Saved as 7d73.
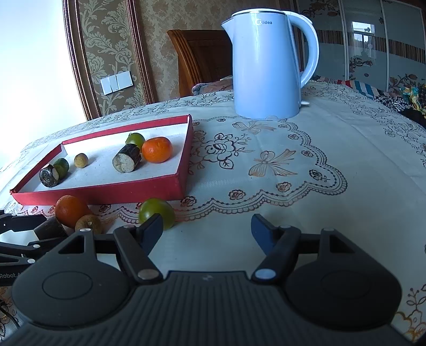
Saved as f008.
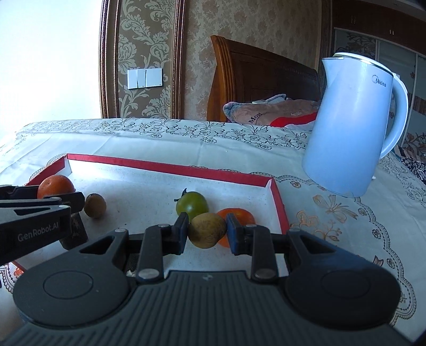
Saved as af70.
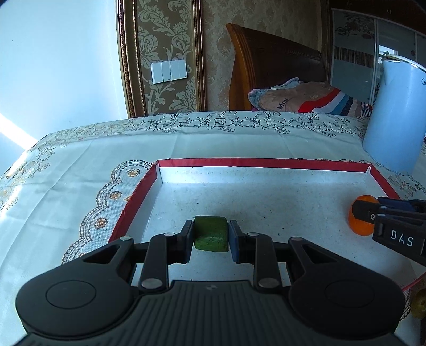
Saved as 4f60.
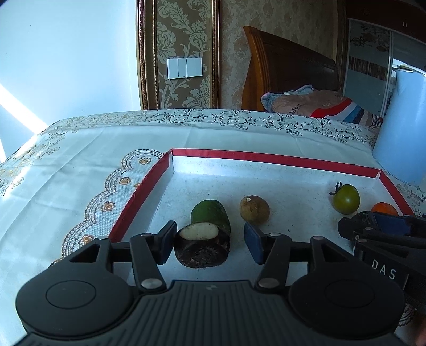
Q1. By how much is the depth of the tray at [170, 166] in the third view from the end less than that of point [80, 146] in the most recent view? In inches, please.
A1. 3.1 inches

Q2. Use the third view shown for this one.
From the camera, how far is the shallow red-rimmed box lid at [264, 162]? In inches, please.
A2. 9.6 inches

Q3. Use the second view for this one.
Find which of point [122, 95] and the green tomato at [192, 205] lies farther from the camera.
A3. Point [122, 95]

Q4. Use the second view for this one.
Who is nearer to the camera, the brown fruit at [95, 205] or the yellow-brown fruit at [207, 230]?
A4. The yellow-brown fruit

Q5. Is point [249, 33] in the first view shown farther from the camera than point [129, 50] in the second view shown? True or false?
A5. False

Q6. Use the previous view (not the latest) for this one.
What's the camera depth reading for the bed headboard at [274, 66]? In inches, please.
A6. 45.8 inches

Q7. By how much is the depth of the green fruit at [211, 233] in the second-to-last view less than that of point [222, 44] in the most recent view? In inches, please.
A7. 28.6 inches

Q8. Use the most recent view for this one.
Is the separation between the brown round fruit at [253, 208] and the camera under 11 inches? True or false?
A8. True

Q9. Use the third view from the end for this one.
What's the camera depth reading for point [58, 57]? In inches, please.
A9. 21.6 inches

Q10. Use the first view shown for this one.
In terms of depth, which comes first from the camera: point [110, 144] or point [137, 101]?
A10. Point [110, 144]

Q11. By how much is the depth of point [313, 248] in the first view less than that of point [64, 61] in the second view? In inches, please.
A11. 19.2 inches

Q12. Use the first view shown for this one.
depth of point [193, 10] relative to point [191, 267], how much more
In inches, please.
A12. 37.4 inches

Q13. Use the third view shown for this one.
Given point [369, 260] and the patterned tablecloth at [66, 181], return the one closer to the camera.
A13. Point [369, 260]

